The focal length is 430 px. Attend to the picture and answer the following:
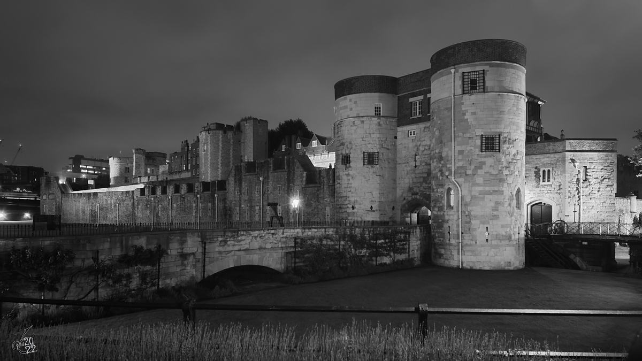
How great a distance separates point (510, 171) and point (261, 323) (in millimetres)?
16552

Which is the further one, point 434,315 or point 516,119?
point 516,119

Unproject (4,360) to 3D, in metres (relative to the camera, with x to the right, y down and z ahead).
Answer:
(-3.44, 1.96, 4.63)

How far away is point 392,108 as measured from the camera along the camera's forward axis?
3012 cm

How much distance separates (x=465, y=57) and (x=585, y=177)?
14.3 metres

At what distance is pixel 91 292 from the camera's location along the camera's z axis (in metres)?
13.2

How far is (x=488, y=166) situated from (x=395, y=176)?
8341 mm

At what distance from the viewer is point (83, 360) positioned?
15.3 feet

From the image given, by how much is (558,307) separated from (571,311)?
1122 centimetres

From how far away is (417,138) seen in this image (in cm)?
2898

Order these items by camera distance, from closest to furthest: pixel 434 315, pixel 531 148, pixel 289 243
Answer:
pixel 434 315 → pixel 289 243 → pixel 531 148

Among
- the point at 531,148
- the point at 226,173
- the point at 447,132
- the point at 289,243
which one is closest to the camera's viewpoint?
the point at 289,243

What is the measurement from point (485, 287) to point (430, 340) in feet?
46.1

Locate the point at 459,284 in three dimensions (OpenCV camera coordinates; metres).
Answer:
(6.05, 4.55, 18.55)

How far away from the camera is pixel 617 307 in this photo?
46.8ft

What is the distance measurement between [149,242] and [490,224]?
16808mm

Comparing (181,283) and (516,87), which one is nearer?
(181,283)

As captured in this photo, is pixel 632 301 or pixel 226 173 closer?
pixel 632 301

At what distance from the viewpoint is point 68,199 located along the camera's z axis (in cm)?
6309

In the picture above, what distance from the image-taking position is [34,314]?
11469 mm

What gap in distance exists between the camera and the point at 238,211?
134 feet

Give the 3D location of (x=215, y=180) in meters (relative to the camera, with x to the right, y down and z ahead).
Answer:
(-11.80, 0.00, 47.78)

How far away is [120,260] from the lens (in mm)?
14070
